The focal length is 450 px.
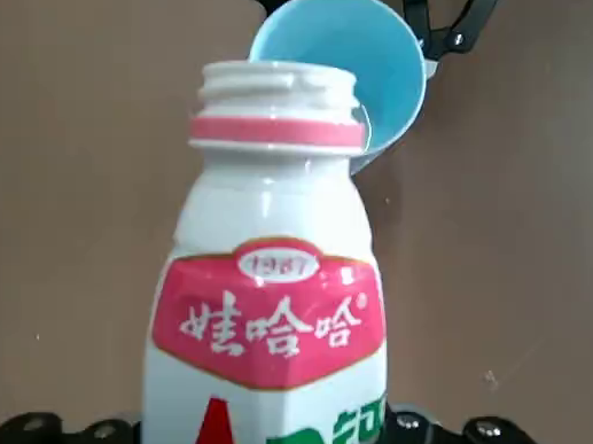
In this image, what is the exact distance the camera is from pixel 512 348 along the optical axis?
0.254 meters

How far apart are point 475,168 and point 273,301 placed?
22.5cm

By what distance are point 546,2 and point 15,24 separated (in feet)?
1.116

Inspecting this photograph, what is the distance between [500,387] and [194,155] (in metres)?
0.226

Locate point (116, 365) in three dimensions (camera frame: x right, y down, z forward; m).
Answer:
(-0.101, 0.081, 0.251)

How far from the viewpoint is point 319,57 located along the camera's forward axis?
0.226 metres

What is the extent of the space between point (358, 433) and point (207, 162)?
0.217 ft

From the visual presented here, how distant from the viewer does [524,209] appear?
0.877 ft

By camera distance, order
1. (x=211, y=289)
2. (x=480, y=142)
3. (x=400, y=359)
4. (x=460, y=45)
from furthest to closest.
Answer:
(x=480, y=142)
(x=400, y=359)
(x=460, y=45)
(x=211, y=289)

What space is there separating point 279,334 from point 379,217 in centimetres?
19.0

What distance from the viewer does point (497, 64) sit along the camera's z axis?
0.282 m

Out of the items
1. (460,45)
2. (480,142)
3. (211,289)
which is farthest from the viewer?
(480,142)

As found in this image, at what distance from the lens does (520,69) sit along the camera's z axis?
282 mm

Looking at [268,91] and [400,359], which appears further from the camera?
[400,359]

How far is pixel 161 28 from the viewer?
11.20 inches

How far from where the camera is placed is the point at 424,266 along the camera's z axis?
26.1cm

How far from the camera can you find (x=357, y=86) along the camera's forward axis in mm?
241

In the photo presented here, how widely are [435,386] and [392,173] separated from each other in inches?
5.01

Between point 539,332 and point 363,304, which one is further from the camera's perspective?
point 539,332

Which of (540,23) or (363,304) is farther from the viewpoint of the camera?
(540,23)

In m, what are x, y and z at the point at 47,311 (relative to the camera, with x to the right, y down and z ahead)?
(-0.141, 0.051, 0.256)

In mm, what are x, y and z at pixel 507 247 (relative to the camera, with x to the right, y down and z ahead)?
(128, 15, 263)

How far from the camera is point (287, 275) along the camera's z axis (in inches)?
3.38
